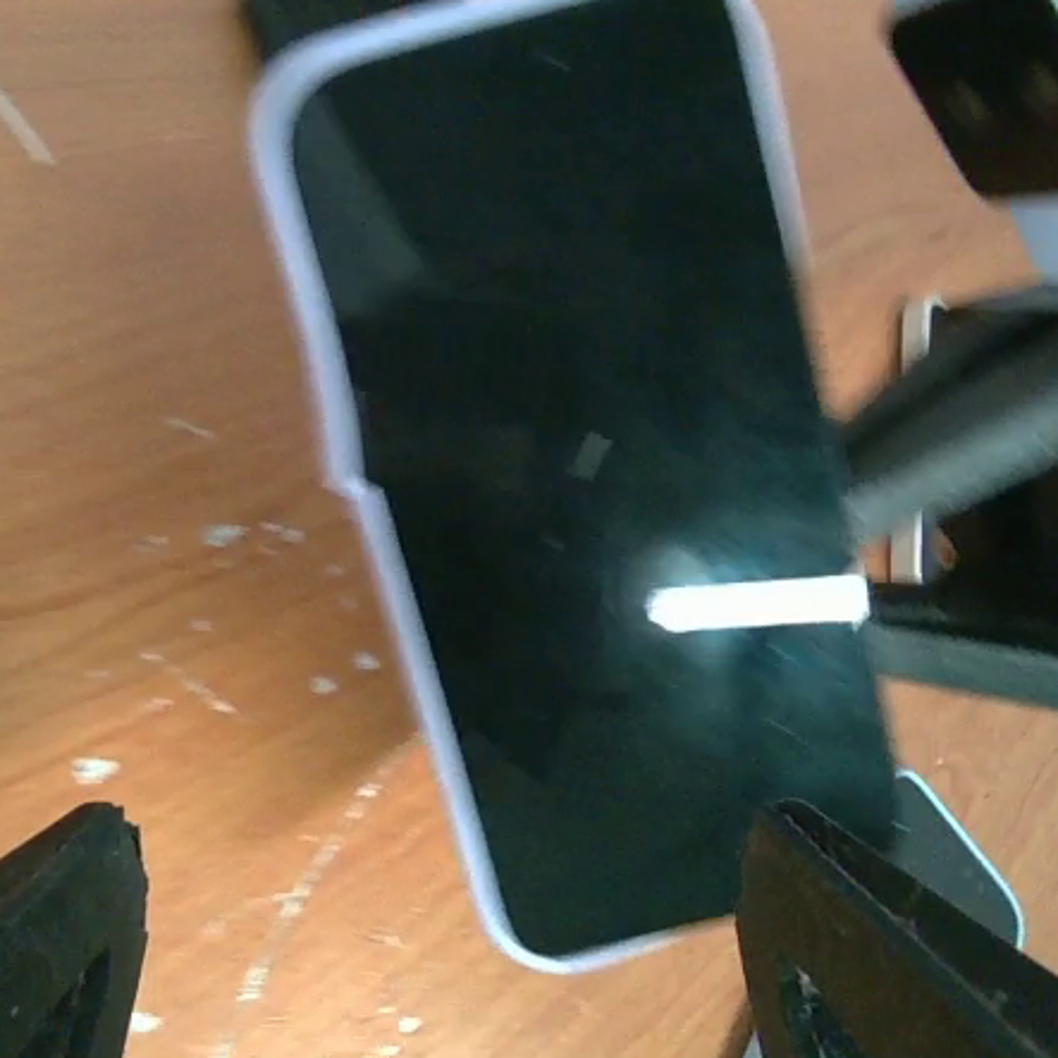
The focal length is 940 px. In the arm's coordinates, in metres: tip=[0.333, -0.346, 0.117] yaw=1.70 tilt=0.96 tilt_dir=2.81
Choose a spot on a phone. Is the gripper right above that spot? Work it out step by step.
Phone: at (583, 454)
Where the gripper would land: (146, 880)
Error right in the picture ≈ 0.029 m
Error up in the picture ≈ 0.057 m
Picture right, in the arm's axes = (cos(yaw), sin(yaw)) = (cos(1.70), sin(1.70)) = (-0.129, 0.992)
Picture up, in the arm's axes = (-sin(yaw), cos(yaw)) = (-0.992, -0.129)
Move = error right · picture right + error up · picture up = 0.029 · (-0.129, 0.992) + 0.057 · (-0.992, -0.129) = (-0.060, 0.021) m
Goal = tip + move = (0.333, -0.346) + (-0.060, 0.021) = (0.273, -0.325) m
Distance to move = √((-0.060)² + 0.021²) = 0.064 m
Lined up (within 0.02 m)? 0.064 ≥ 0.02, so no
